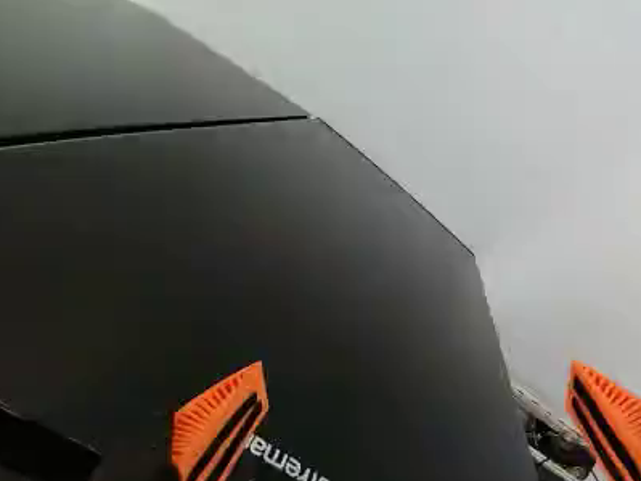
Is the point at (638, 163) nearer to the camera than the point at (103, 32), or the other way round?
point at (103, 32)
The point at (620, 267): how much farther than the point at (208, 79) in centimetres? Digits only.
10.7
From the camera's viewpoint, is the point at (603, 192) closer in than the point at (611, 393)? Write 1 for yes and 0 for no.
0
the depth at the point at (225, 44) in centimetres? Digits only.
87.1
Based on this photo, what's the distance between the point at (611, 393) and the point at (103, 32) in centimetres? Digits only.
63.8
